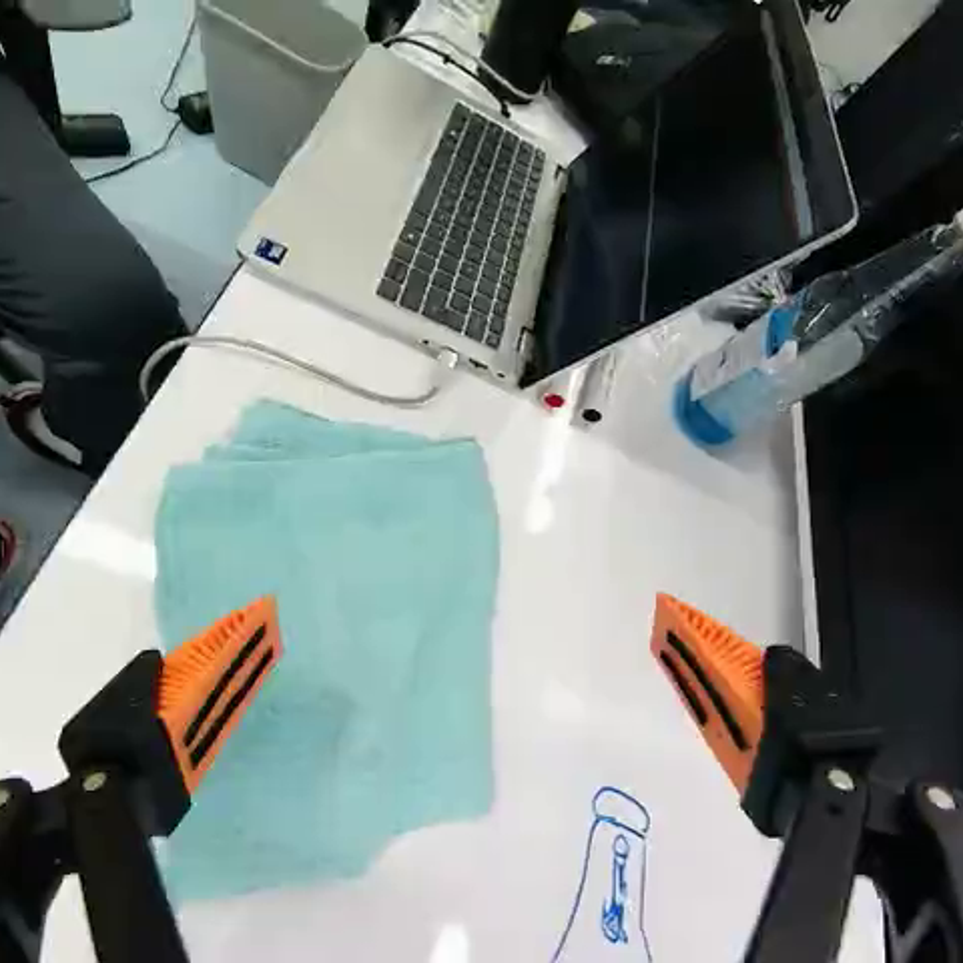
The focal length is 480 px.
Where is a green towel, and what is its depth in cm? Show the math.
Pixel: (342, 604)
Endpoints: (321, 418), (338, 877)
Span in pixels = √((338 - 321)² + (877 - 418)²) = 459 px
True span ≈ 24.6 cm
Distance = focal length × true span / span in pixels = 480 × 24.6 / 459 = 25.7 cm
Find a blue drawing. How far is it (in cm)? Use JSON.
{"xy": [614, 921], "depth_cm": 27.8}
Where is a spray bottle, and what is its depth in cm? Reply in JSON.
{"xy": [751, 384], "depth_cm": 38.9}
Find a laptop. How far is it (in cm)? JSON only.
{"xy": [460, 223], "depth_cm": 41.4}
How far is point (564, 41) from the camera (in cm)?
54.6
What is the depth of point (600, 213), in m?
0.412
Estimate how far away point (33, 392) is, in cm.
80.1
